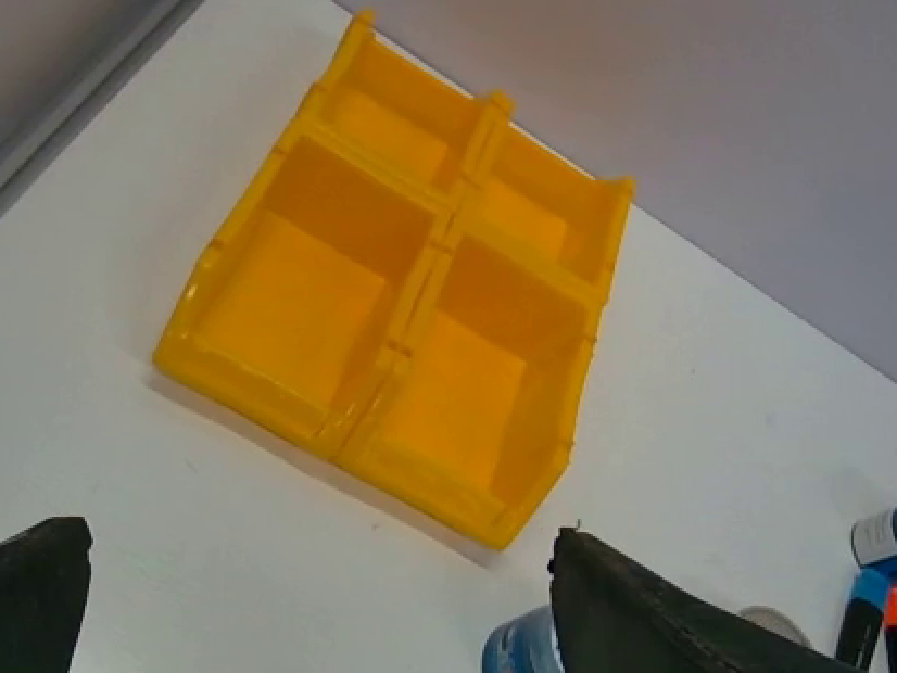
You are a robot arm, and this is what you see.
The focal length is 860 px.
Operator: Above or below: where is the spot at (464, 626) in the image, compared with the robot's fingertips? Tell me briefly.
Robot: The spot at (464, 626) appears below the robot's fingertips in the image.
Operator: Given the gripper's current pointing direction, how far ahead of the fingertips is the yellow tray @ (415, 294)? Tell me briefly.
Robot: Around 31.6 cm forward.
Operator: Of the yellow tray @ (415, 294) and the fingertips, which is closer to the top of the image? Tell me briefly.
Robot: The yellow tray @ (415, 294) is nearer the top of the image than the fingertips.
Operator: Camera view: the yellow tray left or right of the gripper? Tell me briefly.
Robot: Looks like right.
